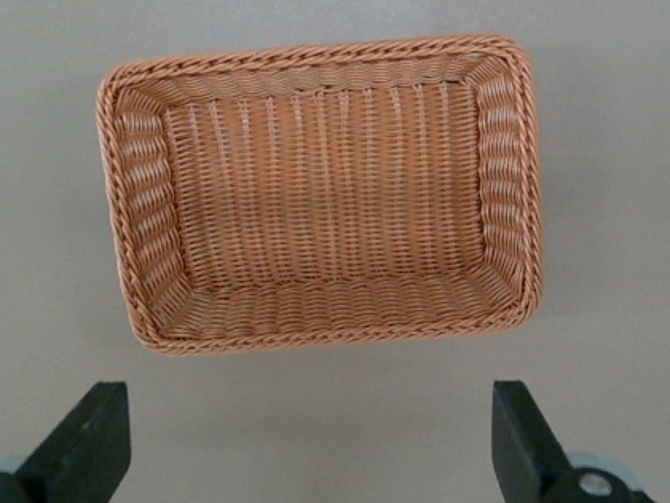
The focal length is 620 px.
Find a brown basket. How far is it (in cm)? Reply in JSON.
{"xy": [308, 194], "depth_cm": 55.0}
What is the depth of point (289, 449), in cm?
59.0
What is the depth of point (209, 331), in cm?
52.2
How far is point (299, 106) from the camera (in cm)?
53.7
